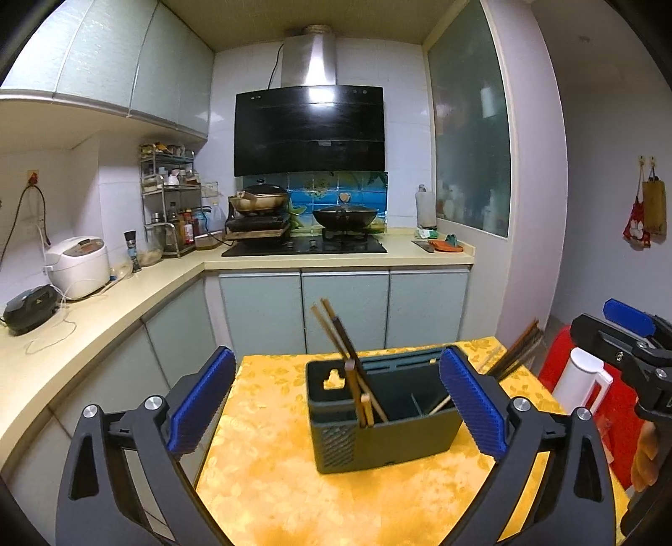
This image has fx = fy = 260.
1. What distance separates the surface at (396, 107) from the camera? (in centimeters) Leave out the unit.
130.3
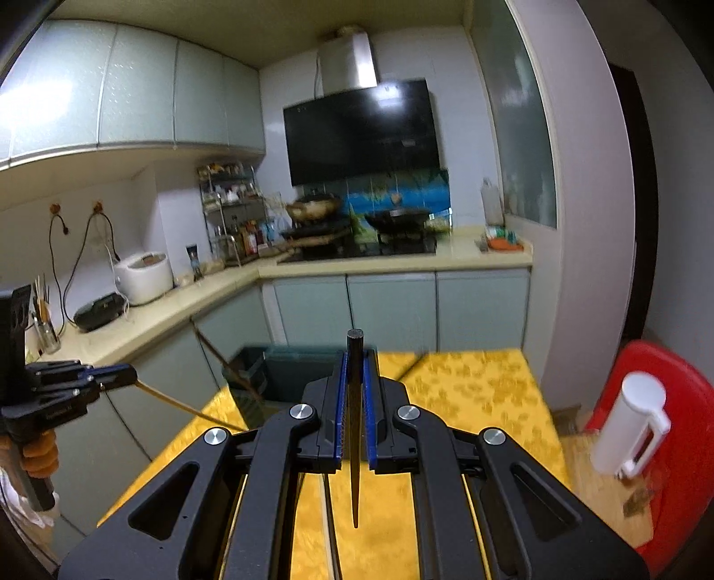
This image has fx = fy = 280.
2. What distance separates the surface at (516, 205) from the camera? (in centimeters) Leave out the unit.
107.0
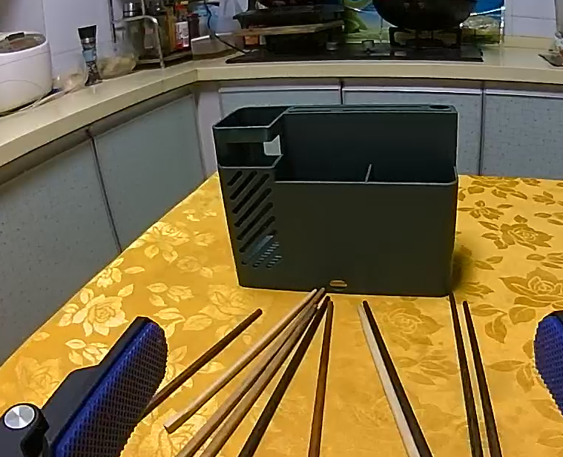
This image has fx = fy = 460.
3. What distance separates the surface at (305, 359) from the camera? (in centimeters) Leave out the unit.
35.6
